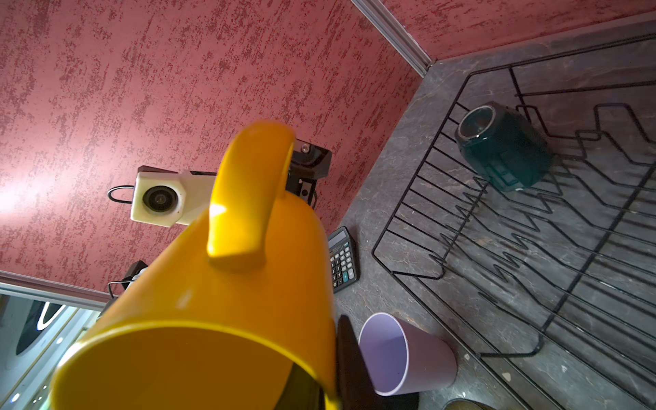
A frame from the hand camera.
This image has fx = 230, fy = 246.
camera depth of pixel (184, 204):
180 mm.
nearest to cam (pixel (414, 13)|pixel (135, 311)):
Pixel (135, 311).
pixel (362, 77) depth (from camera):
685 mm.
pixel (348, 360) z-depth:
70 mm.
nearer of pixel (530, 353) and pixel (166, 220):
Pixel (166, 220).
Euclidean pixel (184, 204)–pixel (135, 311):
139 mm.
